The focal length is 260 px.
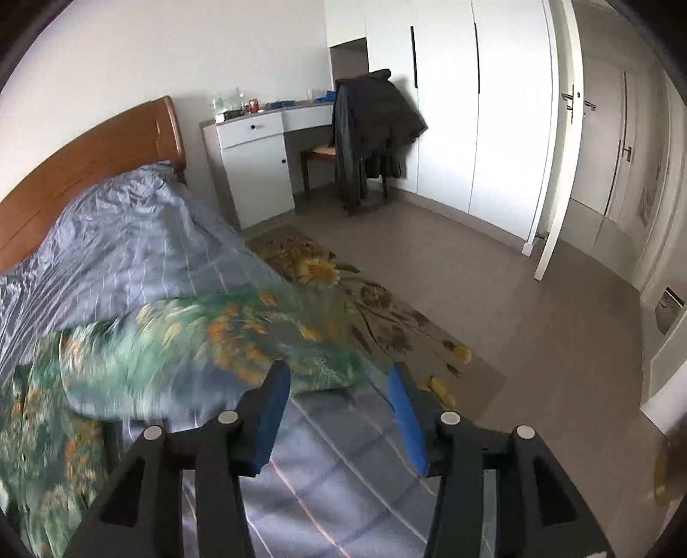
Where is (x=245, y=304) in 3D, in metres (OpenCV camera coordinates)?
(-0.131, 0.012, 0.350)

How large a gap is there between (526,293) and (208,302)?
1356mm

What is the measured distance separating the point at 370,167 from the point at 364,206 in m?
0.33

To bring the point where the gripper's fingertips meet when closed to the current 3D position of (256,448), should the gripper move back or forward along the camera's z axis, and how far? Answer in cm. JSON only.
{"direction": "back", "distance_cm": 6.4}

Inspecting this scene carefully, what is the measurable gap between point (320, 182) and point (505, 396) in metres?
2.09

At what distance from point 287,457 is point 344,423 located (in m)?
0.06

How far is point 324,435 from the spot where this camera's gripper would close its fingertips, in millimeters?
112

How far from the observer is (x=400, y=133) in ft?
4.80

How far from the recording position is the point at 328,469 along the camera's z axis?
17.8 centimetres

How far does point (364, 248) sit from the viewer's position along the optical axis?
4.779 feet

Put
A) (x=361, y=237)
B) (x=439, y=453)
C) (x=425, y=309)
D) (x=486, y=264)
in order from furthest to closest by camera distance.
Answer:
(x=361, y=237) > (x=486, y=264) > (x=425, y=309) > (x=439, y=453)

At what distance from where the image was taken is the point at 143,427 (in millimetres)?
207

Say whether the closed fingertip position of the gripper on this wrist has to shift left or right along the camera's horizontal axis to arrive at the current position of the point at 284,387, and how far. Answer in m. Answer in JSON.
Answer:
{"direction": "left", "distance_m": 0.024}

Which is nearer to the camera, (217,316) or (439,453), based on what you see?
(439,453)

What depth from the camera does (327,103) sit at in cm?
152.3

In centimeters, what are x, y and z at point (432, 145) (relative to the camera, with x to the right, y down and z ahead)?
(65.0, -105.3, 154.4)

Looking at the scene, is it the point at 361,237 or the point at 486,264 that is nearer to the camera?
the point at 486,264

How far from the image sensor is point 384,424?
224 mm

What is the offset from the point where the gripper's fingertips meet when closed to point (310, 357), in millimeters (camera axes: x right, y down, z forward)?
(-32, 29, 146)

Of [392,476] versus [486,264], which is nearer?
[392,476]

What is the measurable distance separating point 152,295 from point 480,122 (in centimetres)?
177.8

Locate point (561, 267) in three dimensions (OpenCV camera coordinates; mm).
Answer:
(1405, -179, 1222)

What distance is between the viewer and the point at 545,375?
0.75 meters

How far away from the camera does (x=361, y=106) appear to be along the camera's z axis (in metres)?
1.28

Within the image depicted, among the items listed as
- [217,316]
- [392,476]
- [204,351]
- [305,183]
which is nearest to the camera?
[392,476]

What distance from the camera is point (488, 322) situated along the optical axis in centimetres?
98.3

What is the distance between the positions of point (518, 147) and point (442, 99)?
1.955 ft
